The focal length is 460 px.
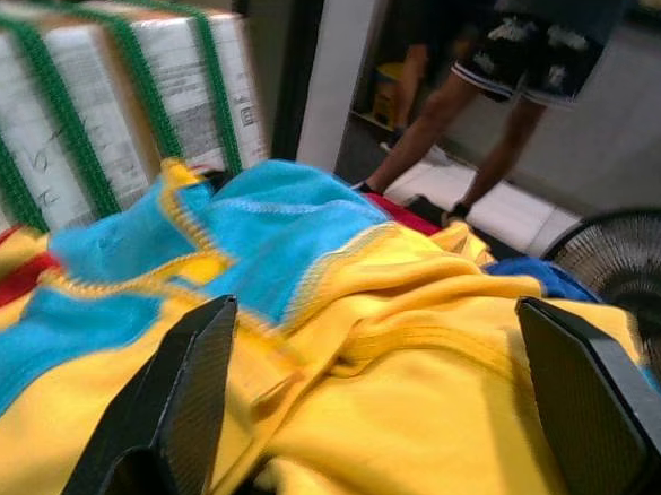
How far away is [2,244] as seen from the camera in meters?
0.176

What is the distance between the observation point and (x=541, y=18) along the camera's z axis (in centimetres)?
111.6

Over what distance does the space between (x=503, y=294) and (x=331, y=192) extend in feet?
0.310

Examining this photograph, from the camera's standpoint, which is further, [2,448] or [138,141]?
[138,141]

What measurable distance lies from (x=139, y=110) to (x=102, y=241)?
0.340 ft

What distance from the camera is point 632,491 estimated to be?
2.61 inches

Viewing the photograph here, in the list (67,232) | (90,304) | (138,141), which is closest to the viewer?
(90,304)

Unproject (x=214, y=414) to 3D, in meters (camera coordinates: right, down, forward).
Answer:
(-0.023, 0.033, 0.091)

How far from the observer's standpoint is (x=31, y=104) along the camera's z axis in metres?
0.215

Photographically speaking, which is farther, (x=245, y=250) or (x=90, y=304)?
(x=245, y=250)

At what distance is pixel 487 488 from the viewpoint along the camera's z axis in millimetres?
85

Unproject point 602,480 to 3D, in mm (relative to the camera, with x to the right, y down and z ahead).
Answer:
(43, 37, 73)

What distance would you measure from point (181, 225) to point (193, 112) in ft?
0.467

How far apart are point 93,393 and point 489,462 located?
3.47 inches

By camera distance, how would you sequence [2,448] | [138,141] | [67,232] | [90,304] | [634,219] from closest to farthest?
[2,448] → [90,304] → [67,232] → [138,141] → [634,219]

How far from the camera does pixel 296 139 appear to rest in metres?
1.061

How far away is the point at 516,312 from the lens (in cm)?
11.9

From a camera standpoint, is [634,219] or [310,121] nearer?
[634,219]

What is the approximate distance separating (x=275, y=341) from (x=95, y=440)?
0.179ft

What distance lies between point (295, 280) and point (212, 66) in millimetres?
225

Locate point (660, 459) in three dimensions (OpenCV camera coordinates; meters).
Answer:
(0.045, 0.029, 0.063)

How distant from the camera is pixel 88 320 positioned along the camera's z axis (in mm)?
135

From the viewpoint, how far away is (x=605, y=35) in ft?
3.674
